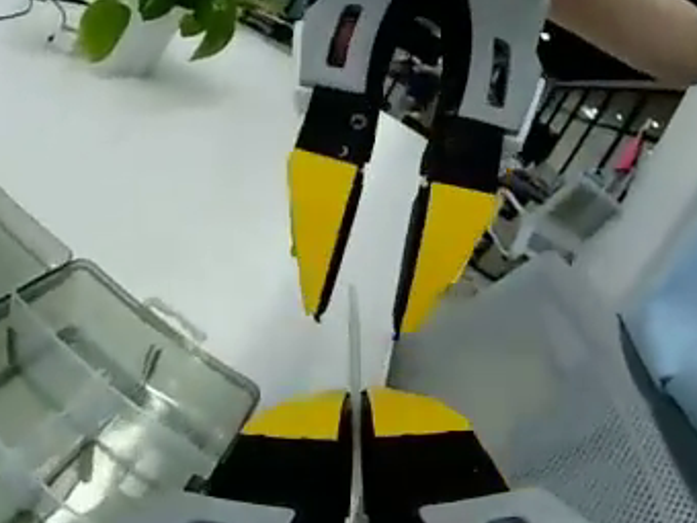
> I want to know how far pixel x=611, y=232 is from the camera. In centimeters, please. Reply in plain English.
The estimated depth of pixel x=611, y=232 from the camera is 211.4 centimeters.
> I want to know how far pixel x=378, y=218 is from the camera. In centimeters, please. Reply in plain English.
The estimated depth of pixel x=378, y=218 from the camera is 62.6 centimeters.
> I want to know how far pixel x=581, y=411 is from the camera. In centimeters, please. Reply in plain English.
The estimated depth of pixel x=581, y=411 from the camera is 22.9 centimeters.
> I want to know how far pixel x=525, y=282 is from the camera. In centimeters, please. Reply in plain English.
The estimated depth of pixel x=525, y=282 from the camera is 32.4 centimeters.
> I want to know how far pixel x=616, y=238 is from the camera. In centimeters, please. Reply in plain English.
The estimated depth of pixel x=616, y=238 from the camera is 205.1 centimeters.
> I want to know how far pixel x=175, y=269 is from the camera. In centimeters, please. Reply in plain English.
The estimated depth of pixel x=175, y=269 from the camera is 30.1 centimeters.
